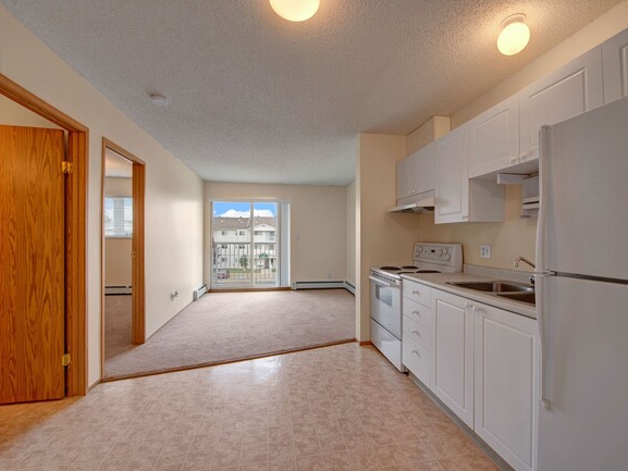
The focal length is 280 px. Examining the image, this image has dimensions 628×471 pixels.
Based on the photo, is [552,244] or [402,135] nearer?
[552,244]

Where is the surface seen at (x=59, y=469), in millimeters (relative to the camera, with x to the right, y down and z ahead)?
(-1366, 1259, 1576)

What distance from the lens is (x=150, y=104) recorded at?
2.72 m

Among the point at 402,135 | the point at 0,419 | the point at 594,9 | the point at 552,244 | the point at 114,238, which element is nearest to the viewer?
the point at 552,244

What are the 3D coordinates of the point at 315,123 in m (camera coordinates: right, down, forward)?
(0.02, -1.22, 3.07)

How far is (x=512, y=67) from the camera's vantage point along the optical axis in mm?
2044

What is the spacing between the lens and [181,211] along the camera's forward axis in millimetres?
4792

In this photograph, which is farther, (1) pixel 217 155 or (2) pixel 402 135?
(1) pixel 217 155

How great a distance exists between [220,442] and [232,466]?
0.74 feet

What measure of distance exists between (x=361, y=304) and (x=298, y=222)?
3658 millimetres

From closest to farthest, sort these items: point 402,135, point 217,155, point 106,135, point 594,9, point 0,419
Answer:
point 594,9 → point 0,419 → point 106,135 → point 402,135 → point 217,155

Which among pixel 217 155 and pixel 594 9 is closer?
pixel 594 9

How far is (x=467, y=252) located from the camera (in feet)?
8.68

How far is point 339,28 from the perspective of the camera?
168cm

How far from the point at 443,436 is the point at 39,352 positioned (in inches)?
115

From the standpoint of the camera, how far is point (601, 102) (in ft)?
4.12

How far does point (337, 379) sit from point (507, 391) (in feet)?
4.65

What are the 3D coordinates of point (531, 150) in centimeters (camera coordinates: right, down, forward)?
(128, -50, 161)

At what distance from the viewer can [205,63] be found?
81.1 inches

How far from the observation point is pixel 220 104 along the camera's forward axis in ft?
8.83

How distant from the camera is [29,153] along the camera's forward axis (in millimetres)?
2199

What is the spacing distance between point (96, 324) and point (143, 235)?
1185 mm

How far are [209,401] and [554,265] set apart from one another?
7.76 feet
